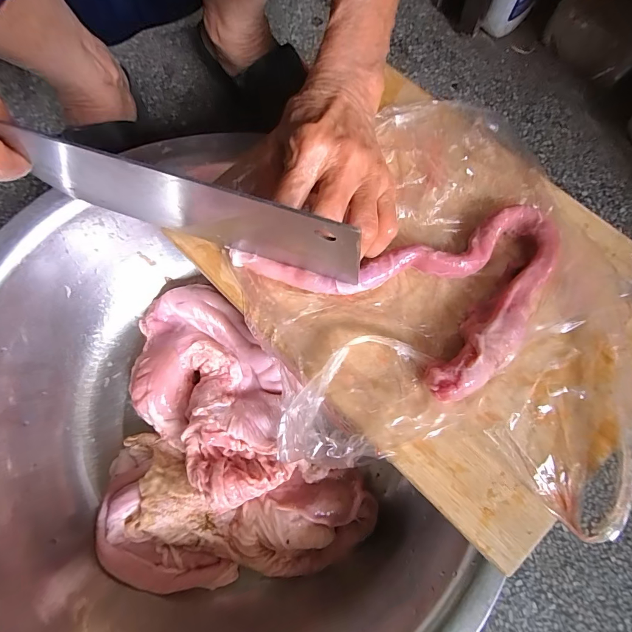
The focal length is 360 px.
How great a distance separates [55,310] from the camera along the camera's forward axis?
34.3 cm

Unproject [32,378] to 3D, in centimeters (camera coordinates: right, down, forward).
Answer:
(-24.9, 5.7, 33.1)

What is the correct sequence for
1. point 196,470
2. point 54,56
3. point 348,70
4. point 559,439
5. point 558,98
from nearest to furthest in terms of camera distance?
point 559,439 → point 348,70 → point 196,470 → point 54,56 → point 558,98

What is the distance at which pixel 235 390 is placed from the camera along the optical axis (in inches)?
13.74

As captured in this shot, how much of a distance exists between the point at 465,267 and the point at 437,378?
0.264 ft

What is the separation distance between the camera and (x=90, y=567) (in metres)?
0.320

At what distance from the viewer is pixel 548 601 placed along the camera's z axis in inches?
12.01

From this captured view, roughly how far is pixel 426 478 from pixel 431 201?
7.55 inches

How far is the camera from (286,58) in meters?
0.414

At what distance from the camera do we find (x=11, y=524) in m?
0.282

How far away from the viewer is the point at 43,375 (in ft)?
1.112

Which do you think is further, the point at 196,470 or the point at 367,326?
the point at 196,470

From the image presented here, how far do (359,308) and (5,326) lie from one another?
0.948 ft

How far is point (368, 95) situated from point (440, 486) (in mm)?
262

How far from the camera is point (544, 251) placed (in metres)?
0.233

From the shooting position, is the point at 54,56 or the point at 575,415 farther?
the point at 54,56

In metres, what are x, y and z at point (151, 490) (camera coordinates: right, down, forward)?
(-0.138, 0.149, 0.306)

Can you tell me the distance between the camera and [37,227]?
306 millimetres

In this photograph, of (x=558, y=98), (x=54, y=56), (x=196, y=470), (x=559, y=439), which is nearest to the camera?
(x=559, y=439)

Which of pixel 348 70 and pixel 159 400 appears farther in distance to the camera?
pixel 159 400

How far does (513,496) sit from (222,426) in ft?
0.739

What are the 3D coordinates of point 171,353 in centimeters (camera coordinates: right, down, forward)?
(-13.5, 3.7, 34.8)

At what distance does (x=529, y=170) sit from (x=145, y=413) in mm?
381
